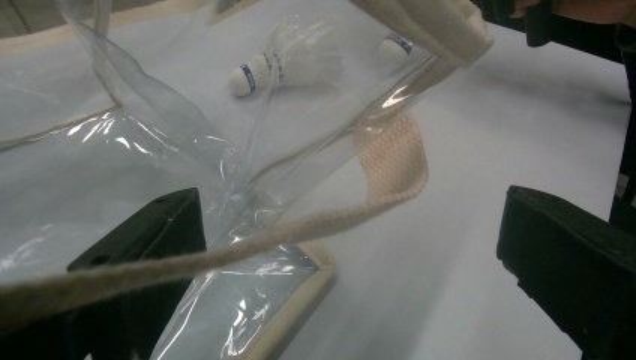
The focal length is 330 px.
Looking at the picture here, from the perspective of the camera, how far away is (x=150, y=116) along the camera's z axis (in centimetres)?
27.5

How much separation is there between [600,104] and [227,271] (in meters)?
0.441

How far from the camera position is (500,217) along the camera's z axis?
232mm

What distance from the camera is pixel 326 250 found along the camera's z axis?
199mm

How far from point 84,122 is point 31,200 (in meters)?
0.083

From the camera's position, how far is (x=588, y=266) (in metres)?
0.064

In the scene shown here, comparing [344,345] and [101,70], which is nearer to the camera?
[344,345]

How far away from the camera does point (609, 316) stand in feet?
0.201

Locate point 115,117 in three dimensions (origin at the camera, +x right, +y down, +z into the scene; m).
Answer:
(-0.169, -0.052, 0.268)

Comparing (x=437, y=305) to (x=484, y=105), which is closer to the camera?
(x=437, y=305)

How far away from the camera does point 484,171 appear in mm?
266

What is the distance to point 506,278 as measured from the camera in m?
0.198

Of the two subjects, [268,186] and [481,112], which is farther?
[481,112]

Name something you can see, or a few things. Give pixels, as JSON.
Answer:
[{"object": "strap", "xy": [441, 23]}]

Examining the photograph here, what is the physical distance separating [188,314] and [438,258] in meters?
0.147

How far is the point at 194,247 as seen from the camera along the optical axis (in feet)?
0.271

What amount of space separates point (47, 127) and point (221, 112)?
132 millimetres

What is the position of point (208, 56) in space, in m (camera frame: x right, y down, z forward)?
(-0.123, -0.139, 0.362)
